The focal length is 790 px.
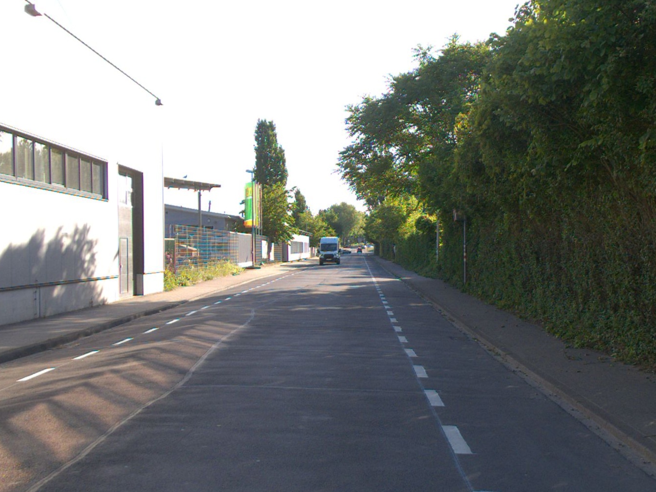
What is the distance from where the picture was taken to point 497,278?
74.0ft

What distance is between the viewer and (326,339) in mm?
12812

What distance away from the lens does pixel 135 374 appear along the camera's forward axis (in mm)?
9640

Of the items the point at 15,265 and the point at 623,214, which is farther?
the point at 15,265

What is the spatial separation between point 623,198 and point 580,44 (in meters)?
3.38

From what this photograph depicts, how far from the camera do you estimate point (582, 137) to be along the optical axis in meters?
10.7

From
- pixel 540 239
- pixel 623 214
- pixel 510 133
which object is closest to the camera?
pixel 623 214

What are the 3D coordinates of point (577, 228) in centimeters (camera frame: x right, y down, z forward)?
(436, -29, 1363)

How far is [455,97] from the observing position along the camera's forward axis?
26.9 meters

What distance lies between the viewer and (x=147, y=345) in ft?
40.5

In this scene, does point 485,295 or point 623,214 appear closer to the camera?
point 623,214

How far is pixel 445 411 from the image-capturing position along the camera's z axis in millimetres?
7186

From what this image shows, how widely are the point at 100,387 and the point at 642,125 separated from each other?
705cm

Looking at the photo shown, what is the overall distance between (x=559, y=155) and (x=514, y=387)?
4.25 metres

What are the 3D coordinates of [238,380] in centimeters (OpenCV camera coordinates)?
(-99, 140, 879)

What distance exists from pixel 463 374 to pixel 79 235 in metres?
15.6

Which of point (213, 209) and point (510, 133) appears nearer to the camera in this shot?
point (510, 133)

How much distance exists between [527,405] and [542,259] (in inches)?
361

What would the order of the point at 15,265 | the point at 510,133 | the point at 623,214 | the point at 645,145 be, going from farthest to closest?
the point at 15,265 > the point at 510,133 > the point at 623,214 > the point at 645,145

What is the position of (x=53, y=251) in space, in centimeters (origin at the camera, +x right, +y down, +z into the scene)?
(-696, 14, 2064)

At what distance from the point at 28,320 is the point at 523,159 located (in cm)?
1191

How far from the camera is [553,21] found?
25.6ft

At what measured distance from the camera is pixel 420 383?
8.82m
